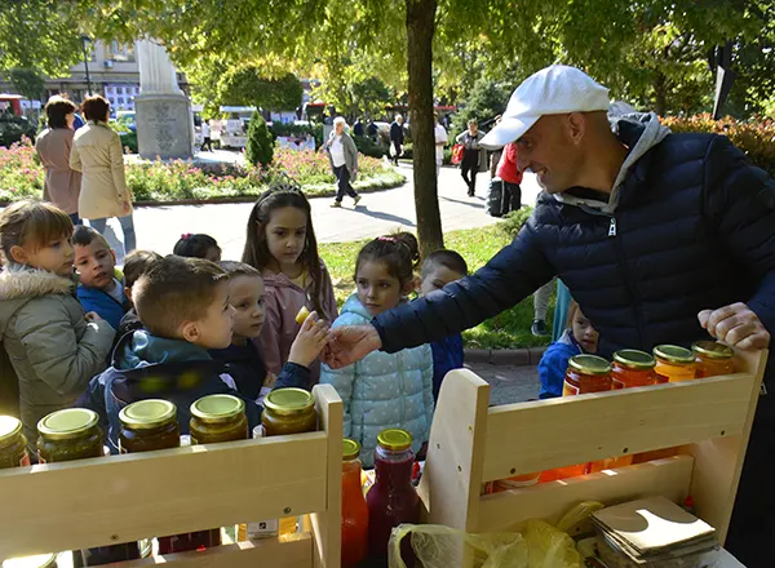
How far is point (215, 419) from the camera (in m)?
1.07
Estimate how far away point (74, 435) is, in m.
1.00
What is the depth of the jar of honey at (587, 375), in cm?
140.5
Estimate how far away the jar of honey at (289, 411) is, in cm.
109.1
